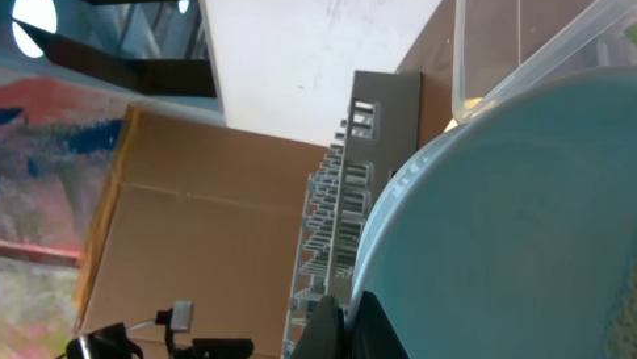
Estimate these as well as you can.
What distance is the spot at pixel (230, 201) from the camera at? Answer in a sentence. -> In this image, the depth of the spot at pixel (230, 201) is roughly 1166 millimetres.
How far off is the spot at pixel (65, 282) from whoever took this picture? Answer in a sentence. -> The range from the camera to the spot at pixel (65, 282) is 1145 millimetres.
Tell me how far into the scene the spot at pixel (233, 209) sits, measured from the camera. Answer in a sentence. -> The distance between the lens and the spot at pixel (233, 209) is 1161 millimetres.
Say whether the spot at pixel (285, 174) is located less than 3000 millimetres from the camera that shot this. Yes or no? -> yes
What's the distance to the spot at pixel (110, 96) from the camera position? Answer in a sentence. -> From where the picture was taken, the spot at pixel (110, 96) is about 1239 millimetres away.
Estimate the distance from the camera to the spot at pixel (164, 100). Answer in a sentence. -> Measured from the camera, the spot at pixel (164, 100) is 1222 millimetres away.
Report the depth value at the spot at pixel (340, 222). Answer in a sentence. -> The spot at pixel (340, 222) lies at roughly 546 millimetres from the camera.
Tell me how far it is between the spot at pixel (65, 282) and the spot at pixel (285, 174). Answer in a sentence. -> From the spot at pixel (65, 282) to the spot at pixel (285, 174) it is 640 millimetres.
